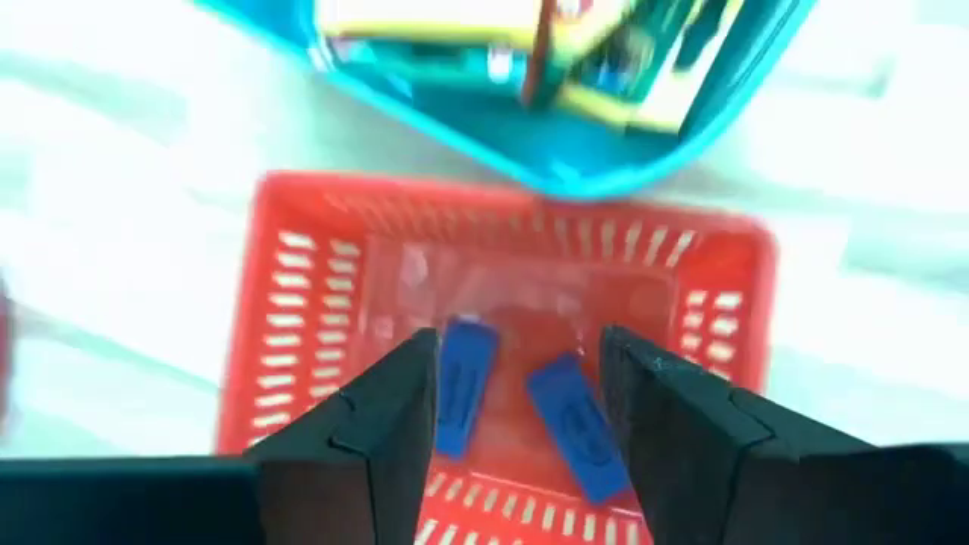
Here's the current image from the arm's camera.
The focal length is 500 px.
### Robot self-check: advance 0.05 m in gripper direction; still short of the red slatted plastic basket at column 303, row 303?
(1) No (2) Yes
2

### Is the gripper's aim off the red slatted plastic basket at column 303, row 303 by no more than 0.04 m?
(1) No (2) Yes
1

